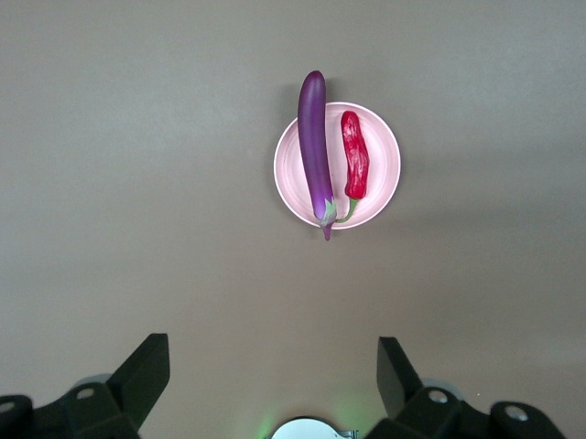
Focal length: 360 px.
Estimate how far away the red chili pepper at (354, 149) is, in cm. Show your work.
True size ≈ 15.7 cm
Opposite edges: (351, 214), (356, 114)
Size in the image = √((356 − 351)² + (214 − 114)²) = 100 px
Distance = focal length × true size / size in the image = 360 × 15.7 / 100 = 56.5 cm
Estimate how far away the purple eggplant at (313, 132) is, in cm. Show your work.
True size ≈ 23.2 cm
Opposite edges: (308, 74), (322, 230)
Size in the image = √((322 − 308)² + (230 − 74)²) = 157 px
Distance = focal length × true size / size in the image = 360 × 23.2 / 157 = 53.2 cm
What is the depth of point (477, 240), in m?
0.608
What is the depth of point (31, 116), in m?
0.578
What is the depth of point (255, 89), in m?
0.559
